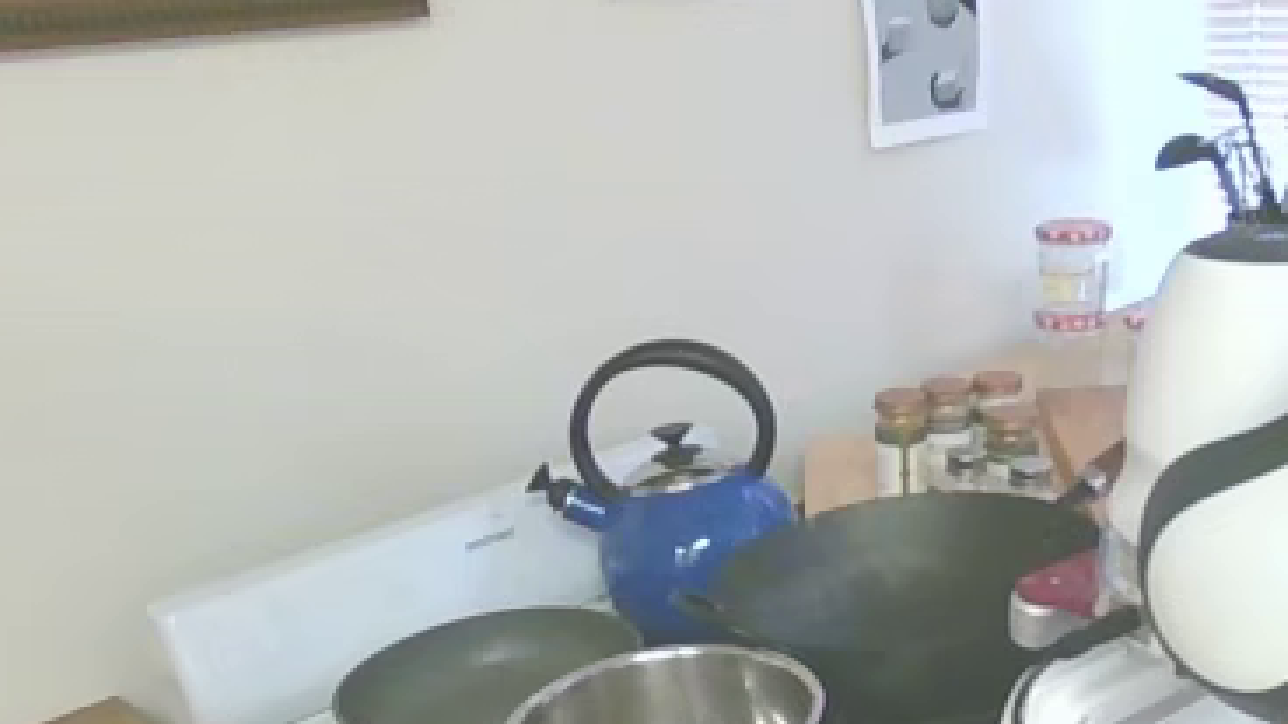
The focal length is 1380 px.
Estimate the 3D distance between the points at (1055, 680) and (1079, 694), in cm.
1.2
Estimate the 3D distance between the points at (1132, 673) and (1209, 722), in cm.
8.2
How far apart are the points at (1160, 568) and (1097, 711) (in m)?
0.134
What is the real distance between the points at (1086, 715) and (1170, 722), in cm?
6.7
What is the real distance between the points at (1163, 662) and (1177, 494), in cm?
15.8
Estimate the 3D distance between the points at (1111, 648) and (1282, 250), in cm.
17.9
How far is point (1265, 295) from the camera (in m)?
0.509
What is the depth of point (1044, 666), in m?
0.573
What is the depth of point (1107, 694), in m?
0.578
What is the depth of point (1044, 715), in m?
0.578
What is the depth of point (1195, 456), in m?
0.459
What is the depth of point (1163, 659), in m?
0.596
